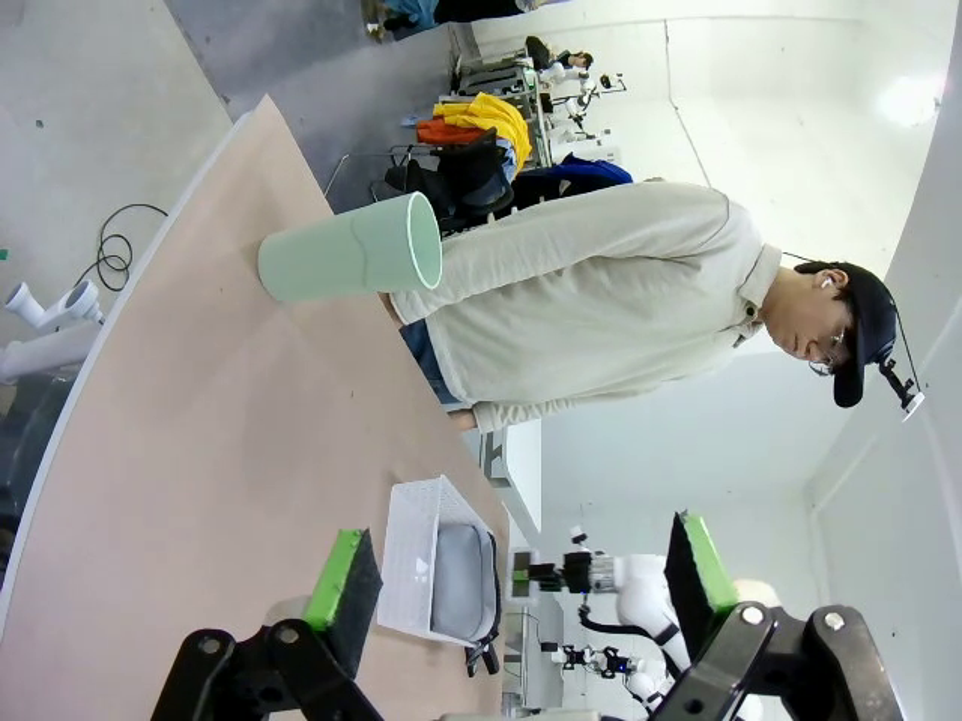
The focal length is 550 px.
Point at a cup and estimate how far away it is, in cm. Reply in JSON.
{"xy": [349, 250], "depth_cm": 44.3}
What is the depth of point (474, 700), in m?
0.940
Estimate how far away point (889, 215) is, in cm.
334.6
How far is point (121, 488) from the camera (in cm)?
30.1
